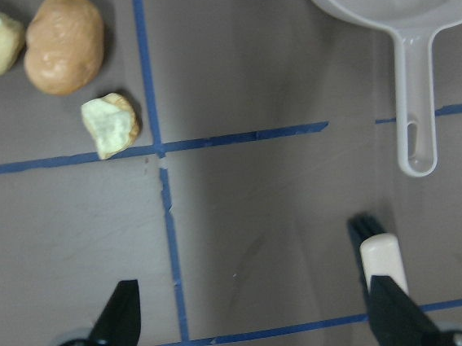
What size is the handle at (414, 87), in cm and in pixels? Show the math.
Physical size ~ 13.5 cm
Opposite edges: (414, 30), (416, 176)
Size in pixels = sqrt((416 - 414)**2 + (176 - 30)**2) = 146 px
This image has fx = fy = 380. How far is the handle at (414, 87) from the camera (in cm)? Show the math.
Depth = focal length * physical size / size in pixels = 380 * 13.5 / 146 = 35.1 cm
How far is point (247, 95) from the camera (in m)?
0.402
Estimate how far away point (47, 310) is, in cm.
43.7
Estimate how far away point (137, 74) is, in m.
0.393
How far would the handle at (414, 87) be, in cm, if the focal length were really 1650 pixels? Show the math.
Depth = focal length * physical size / size in pixels = 1650 * 13.5 / 146 = 152.6 cm
